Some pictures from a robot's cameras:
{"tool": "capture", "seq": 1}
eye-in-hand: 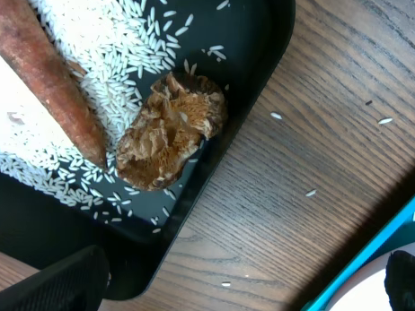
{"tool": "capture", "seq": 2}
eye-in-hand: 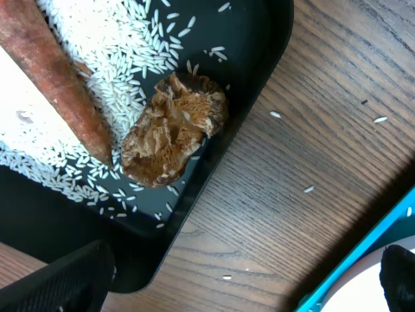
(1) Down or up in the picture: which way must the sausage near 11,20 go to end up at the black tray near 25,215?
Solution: down
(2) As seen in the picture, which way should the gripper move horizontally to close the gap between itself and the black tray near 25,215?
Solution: left
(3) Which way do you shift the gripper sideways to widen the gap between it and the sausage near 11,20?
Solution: right
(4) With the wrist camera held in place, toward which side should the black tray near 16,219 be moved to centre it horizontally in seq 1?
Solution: right
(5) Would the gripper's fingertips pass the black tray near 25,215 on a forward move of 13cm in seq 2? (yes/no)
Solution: yes
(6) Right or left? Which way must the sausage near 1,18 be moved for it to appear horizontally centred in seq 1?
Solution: right
